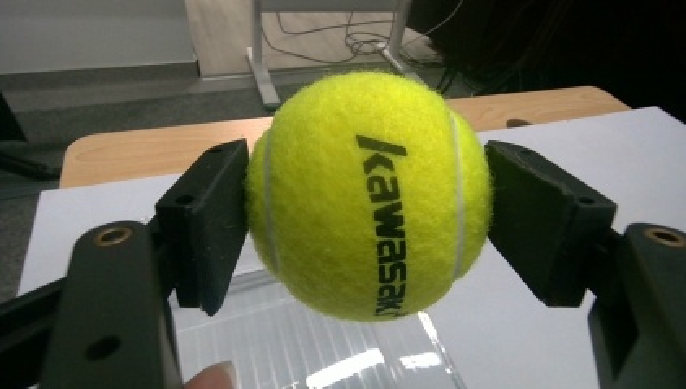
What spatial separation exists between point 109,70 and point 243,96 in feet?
1.99

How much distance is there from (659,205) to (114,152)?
1.936 feet

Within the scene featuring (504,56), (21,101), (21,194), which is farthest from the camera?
(504,56)

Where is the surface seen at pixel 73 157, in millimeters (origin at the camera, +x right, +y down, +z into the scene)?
(-270, -37, 351)

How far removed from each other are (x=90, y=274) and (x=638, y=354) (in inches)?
3.62

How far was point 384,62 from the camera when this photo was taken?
6.774 ft

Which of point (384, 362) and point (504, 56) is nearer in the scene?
point (384, 362)

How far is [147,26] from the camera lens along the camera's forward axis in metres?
1.51

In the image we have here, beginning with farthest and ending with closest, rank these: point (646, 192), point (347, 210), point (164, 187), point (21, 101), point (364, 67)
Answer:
1. point (364, 67)
2. point (21, 101)
3. point (646, 192)
4. point (164, 187)
5. point (347, 210)

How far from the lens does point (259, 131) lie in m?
0.41

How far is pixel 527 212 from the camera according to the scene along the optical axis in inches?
3.29

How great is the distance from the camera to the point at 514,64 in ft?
5.00

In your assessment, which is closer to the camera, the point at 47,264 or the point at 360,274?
the point at 360,274

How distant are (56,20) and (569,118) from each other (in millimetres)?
1781

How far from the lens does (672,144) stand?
1.617ft

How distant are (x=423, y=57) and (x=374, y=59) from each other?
321mm

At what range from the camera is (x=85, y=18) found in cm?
140.3

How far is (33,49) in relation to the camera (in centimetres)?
140.4

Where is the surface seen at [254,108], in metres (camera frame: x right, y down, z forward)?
(-0.397, -0.386, 1.582)

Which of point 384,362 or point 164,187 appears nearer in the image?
point 384,362

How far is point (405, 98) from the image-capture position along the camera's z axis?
0.07 m

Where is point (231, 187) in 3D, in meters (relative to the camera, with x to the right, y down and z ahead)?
(-0.027, -0.002, 0.087)

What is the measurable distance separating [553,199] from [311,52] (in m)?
2.12
